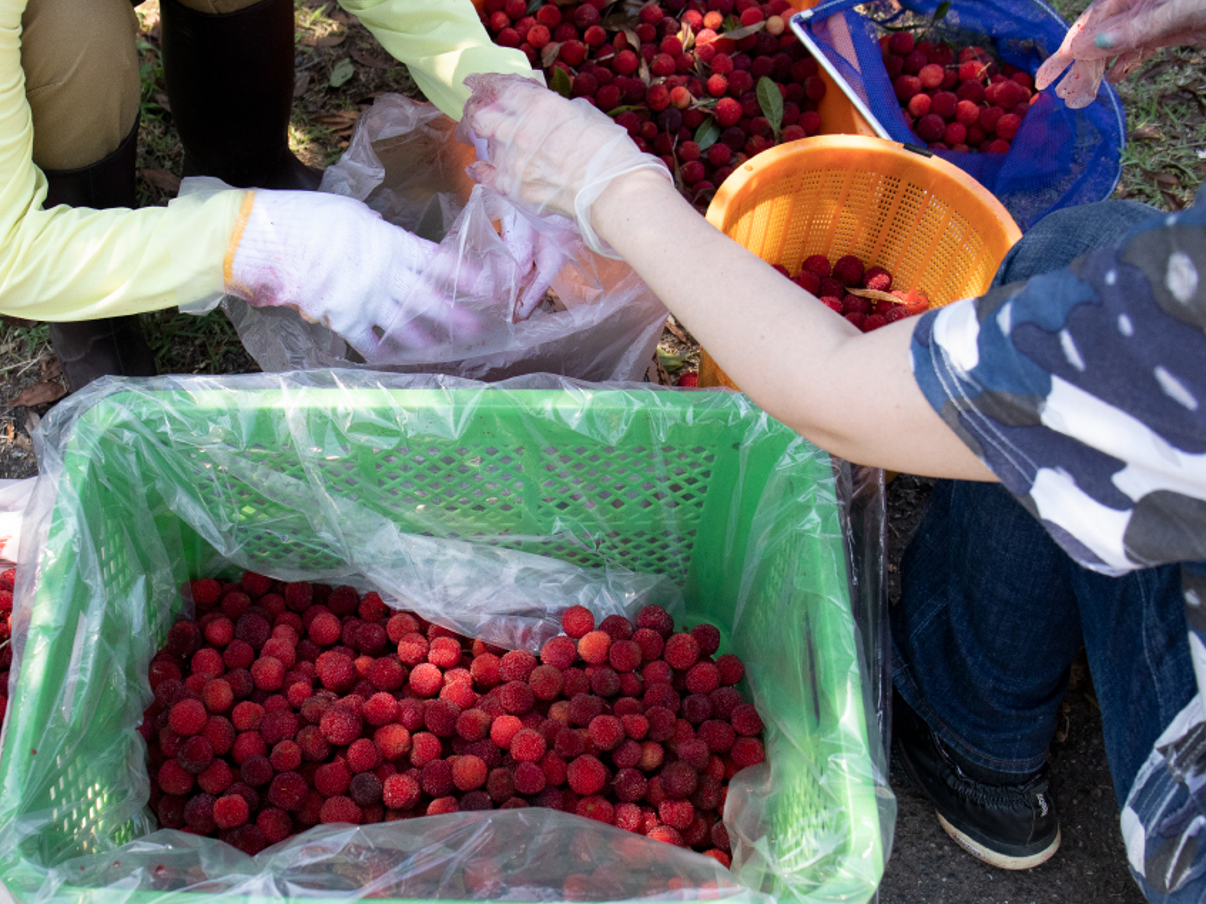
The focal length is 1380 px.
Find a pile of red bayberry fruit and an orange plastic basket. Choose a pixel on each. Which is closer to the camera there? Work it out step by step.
Pile of red bayberry fruit: at (434, 720), depth: about 93.4 cm
Orange plastic basket: at (866, 214), depth: about 116.9 cm
Compare the depths: 93.4 < 116.9
Closer: pile of red bayberry fruit
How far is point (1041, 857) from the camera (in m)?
1.015
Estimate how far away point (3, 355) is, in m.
1.300
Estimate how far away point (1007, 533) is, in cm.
86.9
